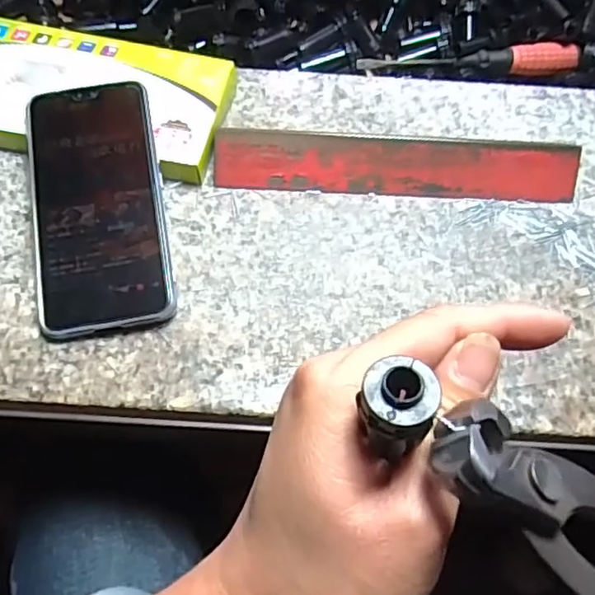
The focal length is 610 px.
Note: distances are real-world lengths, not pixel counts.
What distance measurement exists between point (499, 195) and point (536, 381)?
0.126 metres

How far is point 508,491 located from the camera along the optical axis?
0.142 meters

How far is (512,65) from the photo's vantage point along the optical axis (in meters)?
0.449

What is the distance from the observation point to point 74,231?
0.353 metres

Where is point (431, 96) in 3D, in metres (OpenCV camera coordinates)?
(0.096, -0.145, 0.437)

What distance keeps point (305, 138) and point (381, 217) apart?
6.9 centimetres

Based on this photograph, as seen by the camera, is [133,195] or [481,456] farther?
[133,195]

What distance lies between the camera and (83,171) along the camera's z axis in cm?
36.5

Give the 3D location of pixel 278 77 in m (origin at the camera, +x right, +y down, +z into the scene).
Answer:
(-0.014, -0.160, 0.443)

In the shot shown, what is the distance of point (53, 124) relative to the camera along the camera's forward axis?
37.2cm

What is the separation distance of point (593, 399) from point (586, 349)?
0.029 meters

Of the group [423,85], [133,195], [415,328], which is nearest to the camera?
[415,328]

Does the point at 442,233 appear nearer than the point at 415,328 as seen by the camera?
No

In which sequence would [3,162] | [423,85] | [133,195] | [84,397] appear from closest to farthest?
1. [84,397]
2. [133,195]
3. [3,162]
4. [423,85]

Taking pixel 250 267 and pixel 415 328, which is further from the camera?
pixel 250 267

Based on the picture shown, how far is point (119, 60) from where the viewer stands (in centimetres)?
41.2

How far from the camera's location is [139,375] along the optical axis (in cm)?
33.3

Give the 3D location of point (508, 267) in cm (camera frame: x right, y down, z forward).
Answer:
(12.9, -1.8, 37.2)

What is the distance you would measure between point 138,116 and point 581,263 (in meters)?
0.287

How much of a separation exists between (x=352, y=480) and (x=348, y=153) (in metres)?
0.271

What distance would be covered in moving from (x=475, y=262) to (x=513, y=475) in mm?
243

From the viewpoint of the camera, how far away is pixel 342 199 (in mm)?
394

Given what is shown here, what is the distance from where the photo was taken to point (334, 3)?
485 mm
